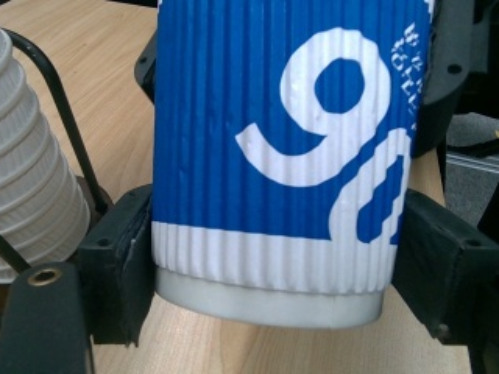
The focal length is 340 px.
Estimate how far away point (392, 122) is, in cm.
6.1
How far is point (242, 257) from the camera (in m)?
0.062
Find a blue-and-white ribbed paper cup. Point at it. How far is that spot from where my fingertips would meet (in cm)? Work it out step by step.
Where the fingertips would meet: at (265, 206), depth ~ 11.2 cm
Blue-and-white ribbed paper cup: at (290, 78), depth ~ 5.7 cm
Ahead = object depth - fingertip depth = 5.7 - 11.2 = -5.5 cm
Right of the fingertips ~ -0.1 cm
Down from the fingertips ~ -2.5 cm
Total distance = sqrt(ahead**2 + right**2 + down**2) = sqrt((-5.5)**2 + (-0.1)**2 + (-2.5)**2) = 6.0 cm
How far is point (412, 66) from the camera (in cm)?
6.1
